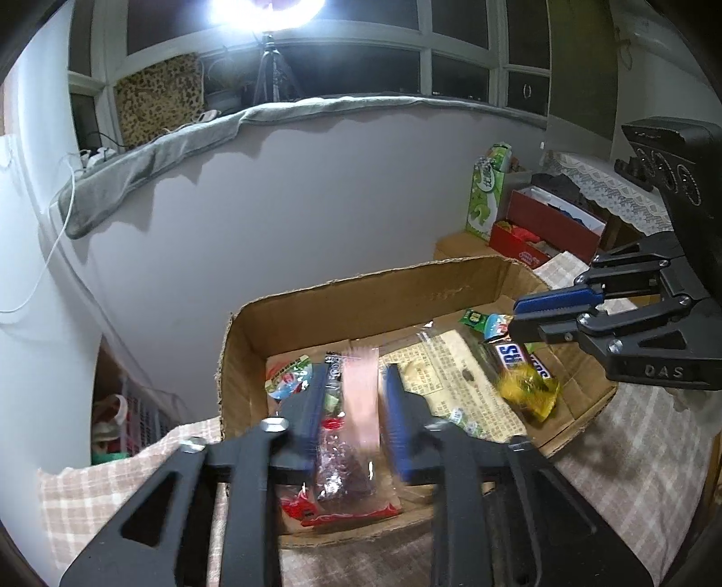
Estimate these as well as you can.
In the real scene, the open cardboard box at pixel (361, 307) and the blurred yellow packet at pixel (528, 389) are separated by 14.8 cm, point to point.
The straight-line distance between the grey cloth at pixel (149, 158) and the blurred pink packet at pixel (361, 398) is 51.1 cm.
In this photo, of the open cardboard box at pixel (361, 307) and pixel (531, 233), the one closer to the camera is the open cardboard box at pixel (361, 307).
Straight-line distance, pixel (185, 389) to pixel (158, 335): 21.4 cm.
When the blurred pink packet at pixel (361, 398) and the grey cloth at pixel (149, 158) are compared by camera distance, the farther is the grey cloth.
Going straight from pixel (264, 190) to pixel (531, 233) covers 74.1 cm.
